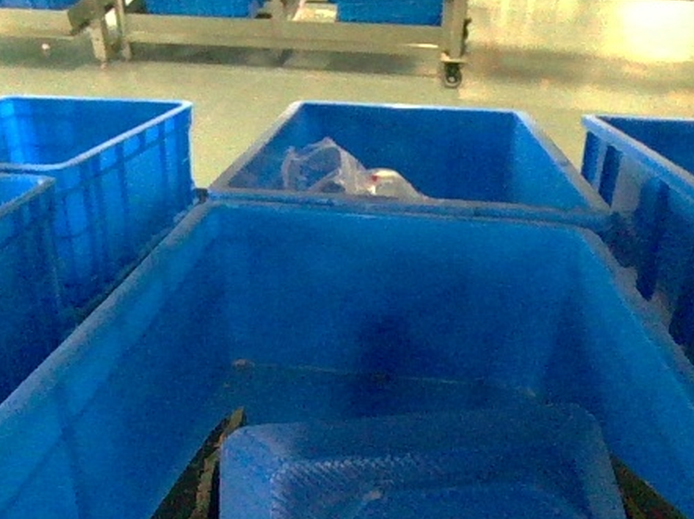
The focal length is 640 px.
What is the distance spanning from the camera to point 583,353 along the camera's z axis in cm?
44.9

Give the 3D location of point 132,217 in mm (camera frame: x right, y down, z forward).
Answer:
(-268, -52, 791)

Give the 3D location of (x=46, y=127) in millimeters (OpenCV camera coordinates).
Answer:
(-476, -208, 1005)

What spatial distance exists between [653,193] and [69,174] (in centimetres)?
60.9

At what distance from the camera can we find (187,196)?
97.4cm

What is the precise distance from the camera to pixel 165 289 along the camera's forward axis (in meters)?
0.423

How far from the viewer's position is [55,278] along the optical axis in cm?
58.7

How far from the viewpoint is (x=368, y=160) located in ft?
3.225

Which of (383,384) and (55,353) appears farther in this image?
(383,384)

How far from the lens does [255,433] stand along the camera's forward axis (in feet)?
0.239

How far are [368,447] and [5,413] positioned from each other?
0.248 meters

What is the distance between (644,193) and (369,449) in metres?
0.738

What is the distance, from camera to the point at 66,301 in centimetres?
62.1

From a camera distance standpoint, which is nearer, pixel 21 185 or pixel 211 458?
pixel 211 458

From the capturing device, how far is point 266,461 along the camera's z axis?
0.067 m

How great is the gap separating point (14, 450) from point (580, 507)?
0.249 metres

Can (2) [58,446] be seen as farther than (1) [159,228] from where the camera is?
No

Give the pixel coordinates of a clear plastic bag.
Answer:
[338,165]
